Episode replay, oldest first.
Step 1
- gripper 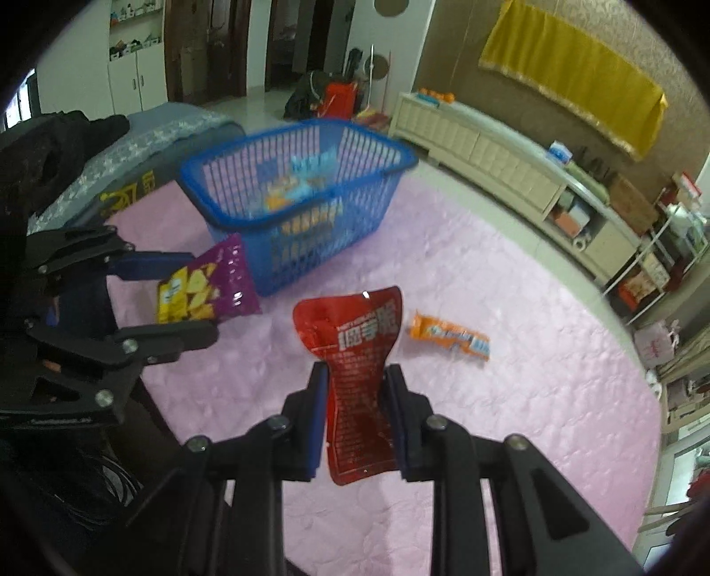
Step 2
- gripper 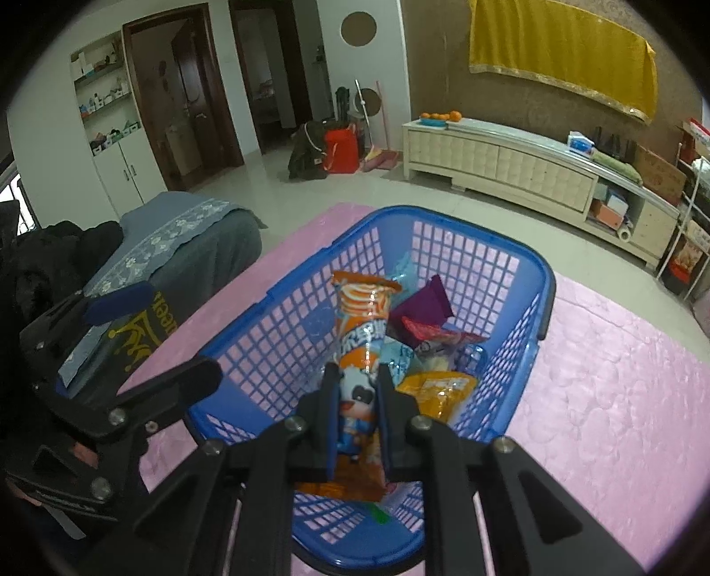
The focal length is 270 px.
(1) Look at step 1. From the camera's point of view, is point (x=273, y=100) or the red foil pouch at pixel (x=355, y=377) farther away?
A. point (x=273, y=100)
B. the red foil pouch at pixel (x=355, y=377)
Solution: A
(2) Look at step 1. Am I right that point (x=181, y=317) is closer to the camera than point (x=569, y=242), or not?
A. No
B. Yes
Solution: B
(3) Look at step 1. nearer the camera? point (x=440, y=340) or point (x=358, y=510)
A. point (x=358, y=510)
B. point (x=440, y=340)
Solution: A
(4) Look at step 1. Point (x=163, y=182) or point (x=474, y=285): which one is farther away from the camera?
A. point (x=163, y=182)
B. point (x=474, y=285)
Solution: A
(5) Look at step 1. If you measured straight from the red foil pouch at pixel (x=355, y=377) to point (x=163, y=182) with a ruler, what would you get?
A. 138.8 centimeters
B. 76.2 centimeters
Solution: B
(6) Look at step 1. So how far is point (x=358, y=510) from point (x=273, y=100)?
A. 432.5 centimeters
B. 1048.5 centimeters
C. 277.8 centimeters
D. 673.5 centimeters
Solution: C
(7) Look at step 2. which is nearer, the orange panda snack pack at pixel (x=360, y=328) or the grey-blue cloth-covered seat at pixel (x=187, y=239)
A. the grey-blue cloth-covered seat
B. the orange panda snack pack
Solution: B
